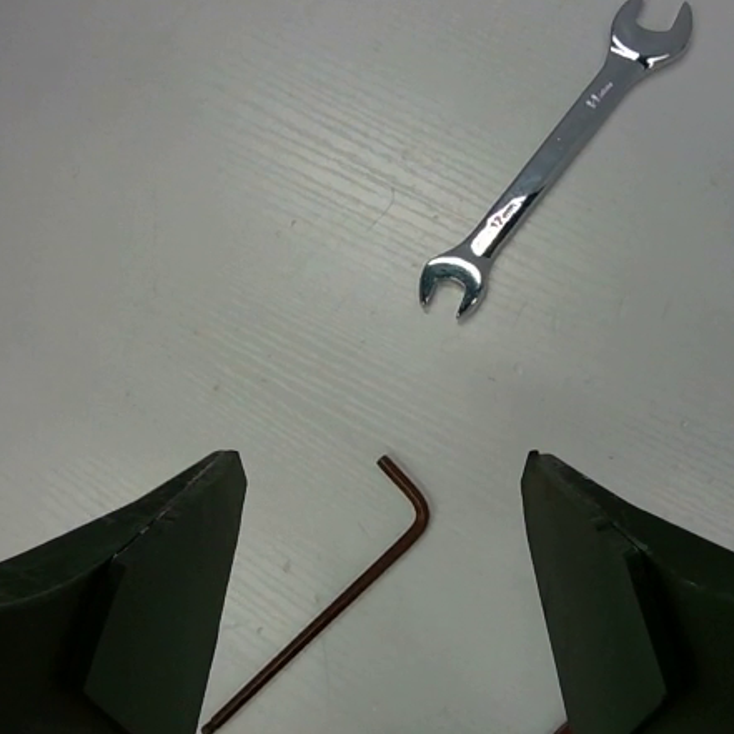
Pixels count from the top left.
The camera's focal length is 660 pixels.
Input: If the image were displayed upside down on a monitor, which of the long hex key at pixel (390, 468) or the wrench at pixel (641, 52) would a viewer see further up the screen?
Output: the long hex key
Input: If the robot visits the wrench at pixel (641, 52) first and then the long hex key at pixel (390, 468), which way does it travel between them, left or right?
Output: left
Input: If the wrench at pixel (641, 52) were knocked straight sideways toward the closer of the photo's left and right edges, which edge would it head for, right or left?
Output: right
